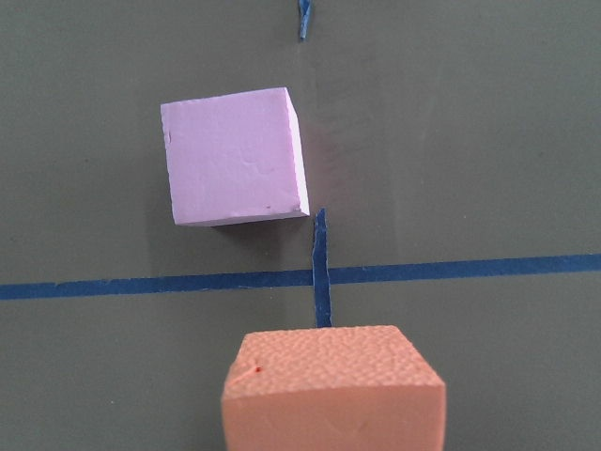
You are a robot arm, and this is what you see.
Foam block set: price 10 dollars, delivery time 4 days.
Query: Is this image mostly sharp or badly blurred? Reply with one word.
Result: Sharp
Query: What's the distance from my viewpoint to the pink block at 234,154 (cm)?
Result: About 20.9 cm.
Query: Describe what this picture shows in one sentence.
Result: A pinkish-purple block and a salmon-orange block are seen from above over a dark grey surface marked with strips of blue tape.
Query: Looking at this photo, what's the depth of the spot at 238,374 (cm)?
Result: About 12.3 cm.
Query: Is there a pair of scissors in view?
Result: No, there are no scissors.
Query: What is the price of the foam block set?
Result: The foam block set costs 10 dollars.
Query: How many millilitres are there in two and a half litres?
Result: 2,500 millilitres
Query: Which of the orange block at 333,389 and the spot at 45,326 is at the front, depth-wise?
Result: The orange block at 333,389.
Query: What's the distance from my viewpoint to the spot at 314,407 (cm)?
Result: About 11.3 cm.
